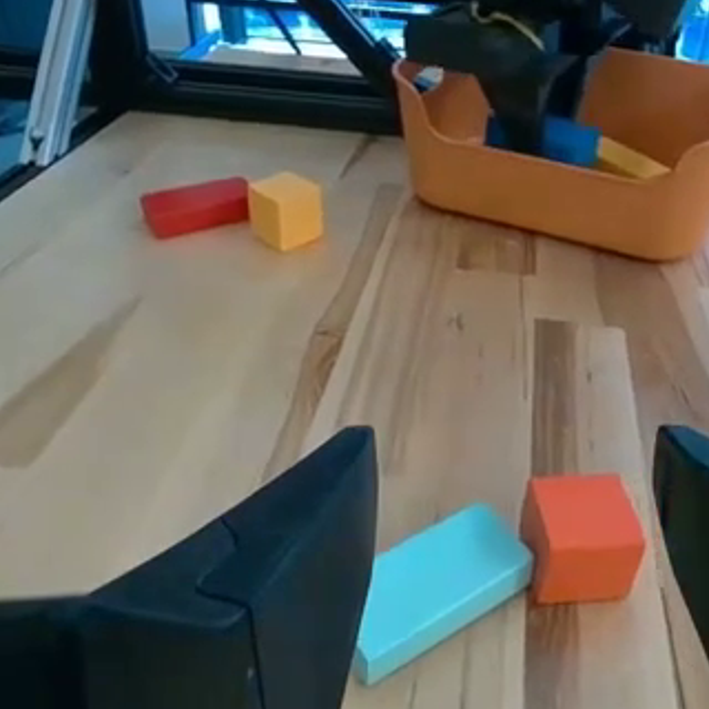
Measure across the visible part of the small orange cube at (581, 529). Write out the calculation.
Actual size ≈ 3.9 cm
Edge pixels: (578, 474), (587, 600)
Size in the image = √((587 - 578)² + (600 - 474)²) = 126 px
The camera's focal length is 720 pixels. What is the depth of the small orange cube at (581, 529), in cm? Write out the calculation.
Depth = focal length · actual size / size in the image = 720 · 3.9 / 126 = 22.3 cm
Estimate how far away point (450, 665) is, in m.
0.209
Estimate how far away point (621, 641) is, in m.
0.219
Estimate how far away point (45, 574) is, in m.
0.224
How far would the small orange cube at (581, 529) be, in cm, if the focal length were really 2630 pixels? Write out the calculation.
Depth = focal length · actual size / size in the image = 2630 · 3.9 / 126 = 81.4 cm
